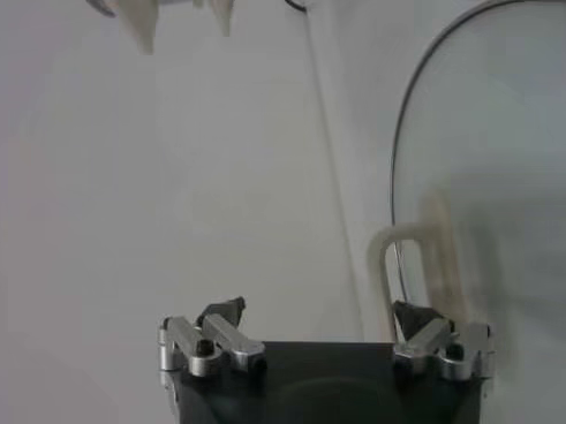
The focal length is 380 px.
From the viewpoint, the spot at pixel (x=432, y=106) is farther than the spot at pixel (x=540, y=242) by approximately 7.5 cm.
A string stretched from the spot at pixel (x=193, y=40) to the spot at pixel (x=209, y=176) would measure 20.9 cm.
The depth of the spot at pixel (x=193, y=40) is 58.5 cm.
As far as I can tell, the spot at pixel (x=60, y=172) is 58.0 cm from the camera.
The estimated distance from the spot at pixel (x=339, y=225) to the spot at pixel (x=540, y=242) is 41.2 cm.
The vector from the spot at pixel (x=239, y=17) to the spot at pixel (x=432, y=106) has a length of 44.0 cm.
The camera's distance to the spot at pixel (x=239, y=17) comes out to 59.0 cm.
